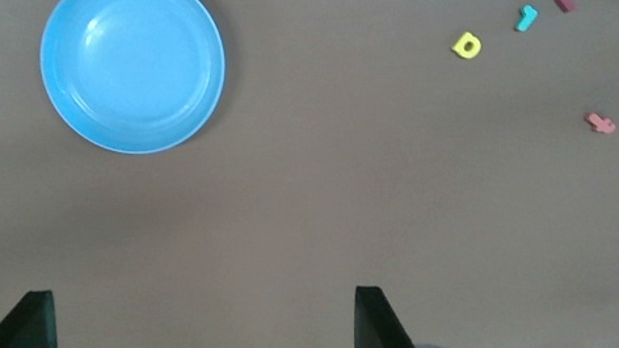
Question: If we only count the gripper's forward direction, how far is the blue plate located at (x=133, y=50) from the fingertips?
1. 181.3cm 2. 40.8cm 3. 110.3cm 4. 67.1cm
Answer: 2. 40.8cm

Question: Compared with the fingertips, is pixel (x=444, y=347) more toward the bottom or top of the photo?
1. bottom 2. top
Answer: 1. bottom

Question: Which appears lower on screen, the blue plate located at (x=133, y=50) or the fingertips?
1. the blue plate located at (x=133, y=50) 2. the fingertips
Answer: 2. the fingertips

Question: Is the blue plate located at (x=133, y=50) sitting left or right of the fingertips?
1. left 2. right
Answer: 1. left

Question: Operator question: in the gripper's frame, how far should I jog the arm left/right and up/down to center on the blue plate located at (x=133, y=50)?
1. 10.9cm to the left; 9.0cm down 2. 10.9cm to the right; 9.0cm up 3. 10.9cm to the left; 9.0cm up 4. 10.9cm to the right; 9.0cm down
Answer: 3. 10.9cm to the left; 9.0cm up

